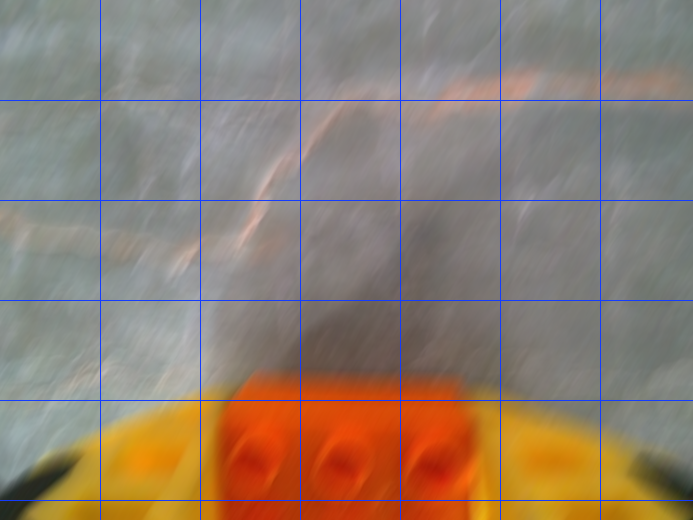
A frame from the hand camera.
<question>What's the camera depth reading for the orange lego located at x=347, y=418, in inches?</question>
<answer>3.1 in.</answer>
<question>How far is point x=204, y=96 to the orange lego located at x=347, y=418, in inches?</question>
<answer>3.1 in.</answer>
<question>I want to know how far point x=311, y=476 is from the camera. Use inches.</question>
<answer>3.1 in.</answer>
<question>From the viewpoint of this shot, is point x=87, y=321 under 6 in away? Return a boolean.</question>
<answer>True</answer>
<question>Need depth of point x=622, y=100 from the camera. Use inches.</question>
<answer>3.7 in.</answer>
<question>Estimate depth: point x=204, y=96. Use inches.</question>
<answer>3.9 in.</answer>
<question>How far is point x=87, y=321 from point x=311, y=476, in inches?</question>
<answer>2.7 in.</answer>
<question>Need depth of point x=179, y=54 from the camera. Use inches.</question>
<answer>3.9 in.</answer>
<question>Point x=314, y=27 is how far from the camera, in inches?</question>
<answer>3.8 in.</answer>
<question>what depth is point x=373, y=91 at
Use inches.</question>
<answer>3.8 in.</answer>
